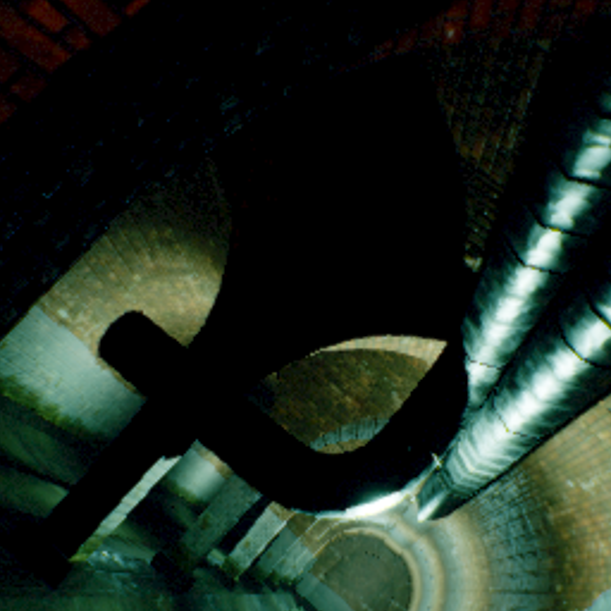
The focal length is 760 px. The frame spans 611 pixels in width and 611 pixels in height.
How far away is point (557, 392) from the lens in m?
4.90

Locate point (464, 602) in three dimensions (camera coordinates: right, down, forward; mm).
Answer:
(3804, 7150, 17579)

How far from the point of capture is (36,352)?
1397cm

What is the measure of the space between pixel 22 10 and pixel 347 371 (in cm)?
932

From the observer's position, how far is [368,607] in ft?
111

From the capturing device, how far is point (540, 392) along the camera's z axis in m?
5.05

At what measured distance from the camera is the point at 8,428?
13793 mm

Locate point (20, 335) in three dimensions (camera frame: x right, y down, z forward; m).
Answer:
(-4.90, 0.58, 13.22)

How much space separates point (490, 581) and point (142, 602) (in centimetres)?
851

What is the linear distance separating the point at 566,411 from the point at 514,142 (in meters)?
1.84

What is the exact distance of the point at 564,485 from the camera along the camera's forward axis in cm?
898

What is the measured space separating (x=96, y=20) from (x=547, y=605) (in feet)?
34.1

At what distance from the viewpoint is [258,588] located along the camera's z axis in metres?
20.2

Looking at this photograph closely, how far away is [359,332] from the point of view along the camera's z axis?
757 cm

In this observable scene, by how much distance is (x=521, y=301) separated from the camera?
5.16 m

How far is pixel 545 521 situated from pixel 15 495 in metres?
7.58

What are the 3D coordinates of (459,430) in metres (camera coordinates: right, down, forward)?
(1.48, 1.23, 7.20)
